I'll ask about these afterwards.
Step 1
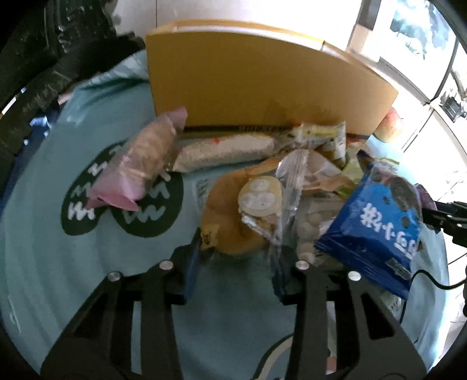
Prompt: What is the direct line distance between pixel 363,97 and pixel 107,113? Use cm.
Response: 35.7

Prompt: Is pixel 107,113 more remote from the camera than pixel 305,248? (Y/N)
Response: Y

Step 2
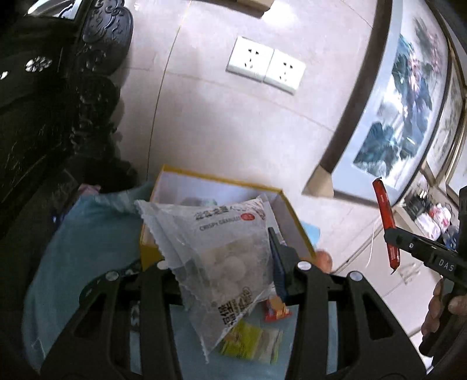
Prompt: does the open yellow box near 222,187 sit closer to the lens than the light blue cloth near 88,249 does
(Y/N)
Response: N

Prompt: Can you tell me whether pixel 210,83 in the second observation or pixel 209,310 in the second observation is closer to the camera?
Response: pixel 209,310 in the second observation

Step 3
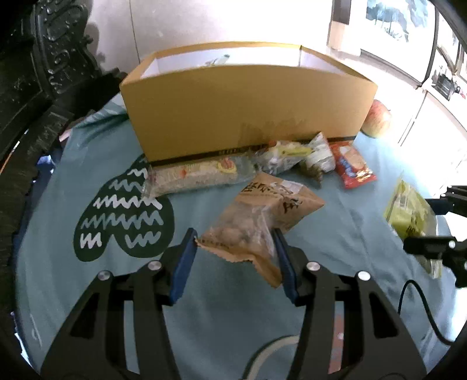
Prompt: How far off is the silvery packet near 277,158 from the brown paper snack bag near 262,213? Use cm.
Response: 9.6

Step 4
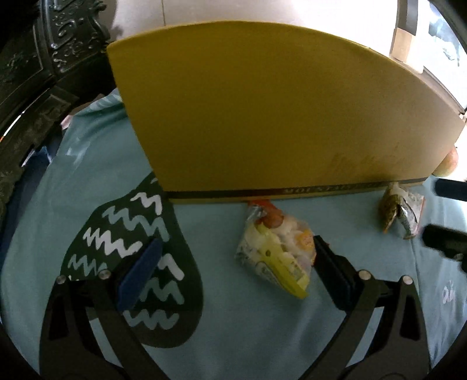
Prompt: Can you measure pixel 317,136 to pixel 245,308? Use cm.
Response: 10.8

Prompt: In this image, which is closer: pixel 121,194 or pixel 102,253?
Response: pixel 102,253

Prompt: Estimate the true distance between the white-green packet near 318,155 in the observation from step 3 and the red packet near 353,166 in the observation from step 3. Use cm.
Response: 6.0

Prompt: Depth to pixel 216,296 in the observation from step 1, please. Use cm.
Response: 11.2

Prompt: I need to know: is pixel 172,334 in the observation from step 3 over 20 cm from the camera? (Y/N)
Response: N

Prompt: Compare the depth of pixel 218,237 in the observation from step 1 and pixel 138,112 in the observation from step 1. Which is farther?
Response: pixel 138,112 in the observation from step 1

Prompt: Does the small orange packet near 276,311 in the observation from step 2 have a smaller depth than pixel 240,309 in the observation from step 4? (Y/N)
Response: N

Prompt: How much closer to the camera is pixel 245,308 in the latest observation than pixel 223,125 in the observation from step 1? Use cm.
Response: 9.5

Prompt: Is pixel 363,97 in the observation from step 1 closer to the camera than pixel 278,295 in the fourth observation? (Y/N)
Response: N

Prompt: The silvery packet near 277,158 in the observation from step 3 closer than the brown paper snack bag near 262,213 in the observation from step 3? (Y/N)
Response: N

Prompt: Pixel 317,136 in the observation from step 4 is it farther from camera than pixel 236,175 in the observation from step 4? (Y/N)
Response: N

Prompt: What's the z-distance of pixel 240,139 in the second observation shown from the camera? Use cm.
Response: 42.9

